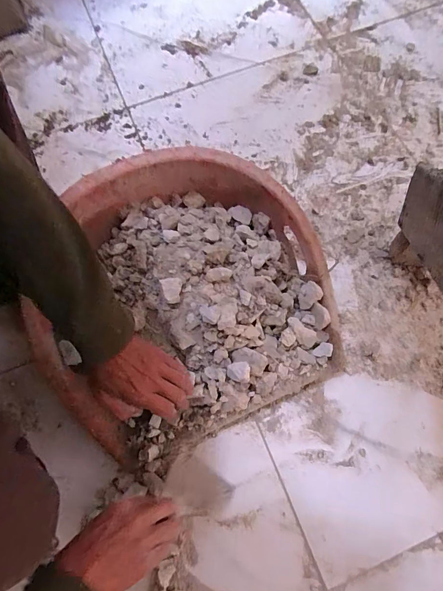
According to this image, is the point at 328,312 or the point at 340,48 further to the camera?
the point at 340,48

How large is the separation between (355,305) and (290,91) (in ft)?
1.730

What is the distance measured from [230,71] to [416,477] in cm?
91.3

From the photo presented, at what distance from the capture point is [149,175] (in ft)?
1.900

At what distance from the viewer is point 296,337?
534mm

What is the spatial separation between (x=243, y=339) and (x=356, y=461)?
0.253 meters

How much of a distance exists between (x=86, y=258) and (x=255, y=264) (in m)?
0.252

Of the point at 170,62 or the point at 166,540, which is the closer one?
the point at 166,540

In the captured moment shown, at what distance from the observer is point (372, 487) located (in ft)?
1.523

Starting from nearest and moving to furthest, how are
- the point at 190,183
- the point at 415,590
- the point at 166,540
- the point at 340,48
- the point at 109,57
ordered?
1. the point at 166,540
2. the point at 415,590
3. the point at 190,183
4. the point at 340,48
5. the point at 109,57

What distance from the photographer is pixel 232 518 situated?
1.582 ft

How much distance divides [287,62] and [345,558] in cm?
98.9

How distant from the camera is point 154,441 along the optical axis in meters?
0.530

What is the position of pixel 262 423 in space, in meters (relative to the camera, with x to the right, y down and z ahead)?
(0.071, 0.209, 0.534)

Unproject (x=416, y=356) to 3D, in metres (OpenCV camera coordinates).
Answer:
(0.330, 0.106, 0.536)

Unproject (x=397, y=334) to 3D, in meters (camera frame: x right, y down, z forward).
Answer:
(0.304, 0.073, 0.557)

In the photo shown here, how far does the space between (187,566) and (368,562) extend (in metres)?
0.254

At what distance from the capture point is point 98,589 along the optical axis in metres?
0.304

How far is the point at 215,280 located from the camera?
0.517 metres

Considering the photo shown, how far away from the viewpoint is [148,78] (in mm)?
909

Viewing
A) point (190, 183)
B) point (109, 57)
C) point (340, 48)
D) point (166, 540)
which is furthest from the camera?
point (109, 57)

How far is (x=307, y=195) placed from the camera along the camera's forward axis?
70.9 cm

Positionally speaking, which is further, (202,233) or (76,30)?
(76,30)
